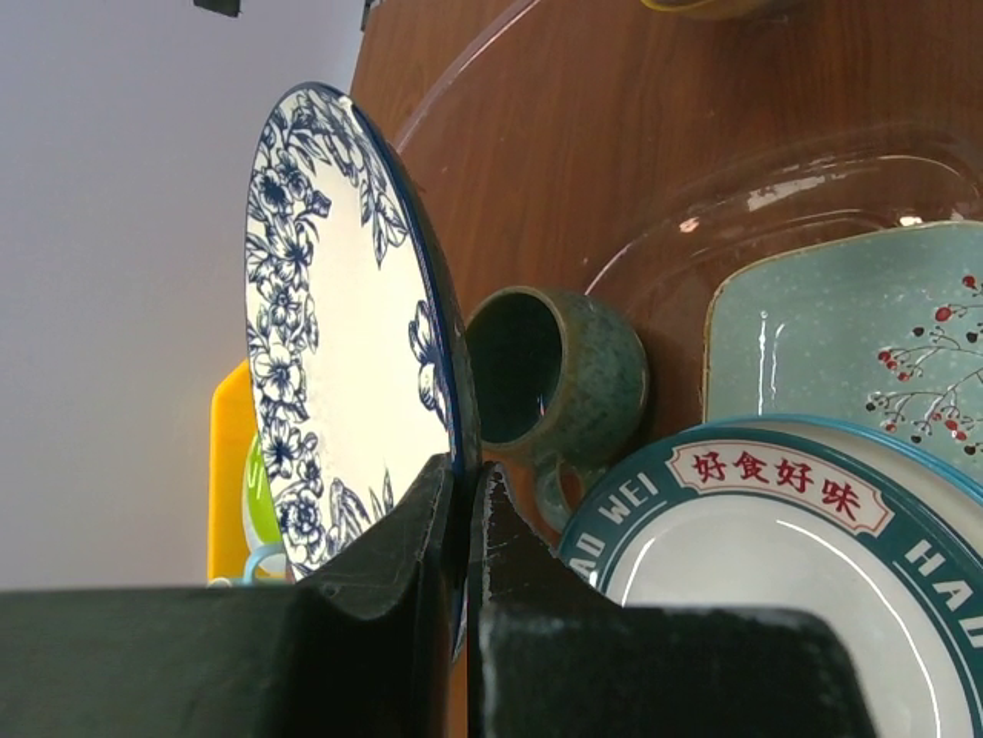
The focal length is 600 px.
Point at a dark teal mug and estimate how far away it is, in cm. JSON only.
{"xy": [541, 372], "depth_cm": 39.4}
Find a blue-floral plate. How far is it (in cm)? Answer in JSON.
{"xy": [363, 392], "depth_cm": 22.0}
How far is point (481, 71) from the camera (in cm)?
55.9
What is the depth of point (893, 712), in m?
0.202
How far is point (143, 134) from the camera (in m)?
0.620
